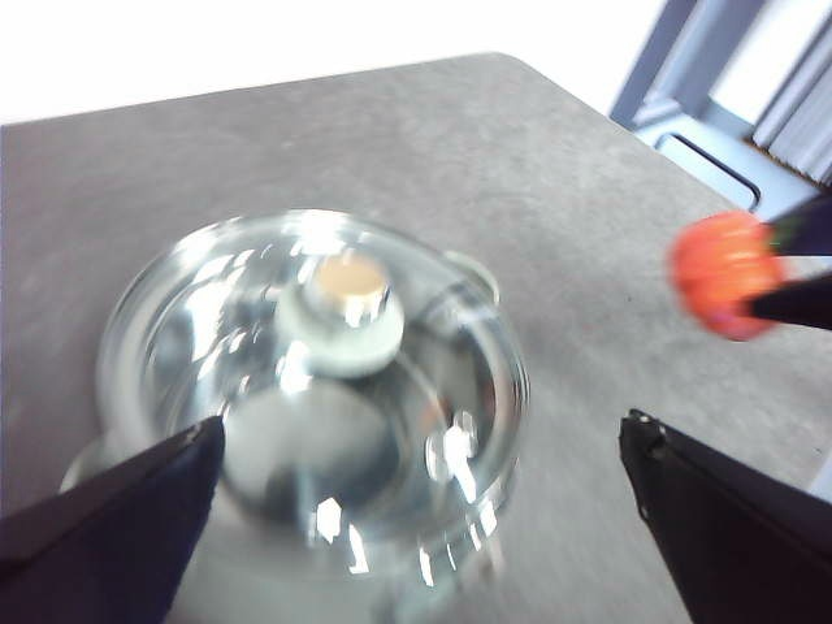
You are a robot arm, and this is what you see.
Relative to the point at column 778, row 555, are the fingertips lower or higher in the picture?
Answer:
Higher.
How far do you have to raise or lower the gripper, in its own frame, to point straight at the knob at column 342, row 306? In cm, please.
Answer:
3.2 cm down.
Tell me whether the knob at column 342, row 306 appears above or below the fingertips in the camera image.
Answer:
Above.
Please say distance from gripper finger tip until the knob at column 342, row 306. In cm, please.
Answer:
18.0 cm.
